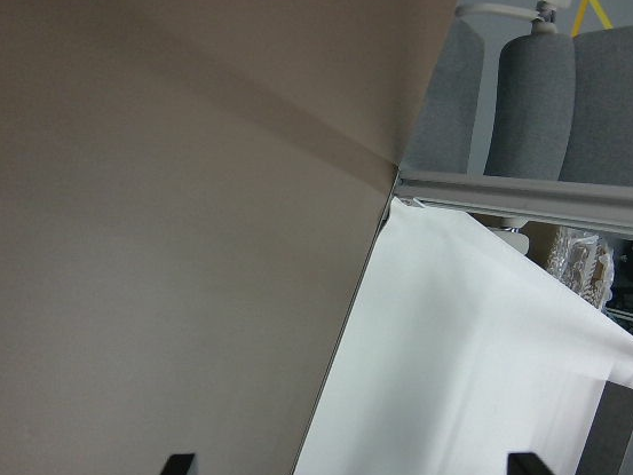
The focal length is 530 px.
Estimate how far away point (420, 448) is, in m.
0.656
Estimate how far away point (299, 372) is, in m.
0.493
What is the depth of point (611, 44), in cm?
108.8
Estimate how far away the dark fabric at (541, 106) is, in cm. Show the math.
Physical span ≈ 15.4 cm
Edge pixels: (497, 101), (572, 111)
Span in pixels = sqrt((572 - 497)^2 + (111 - 101)^2) = 76 px
Depth = focal length * physical span / span in pixels = 530 * 15.4 / 76 = 107.4 cm
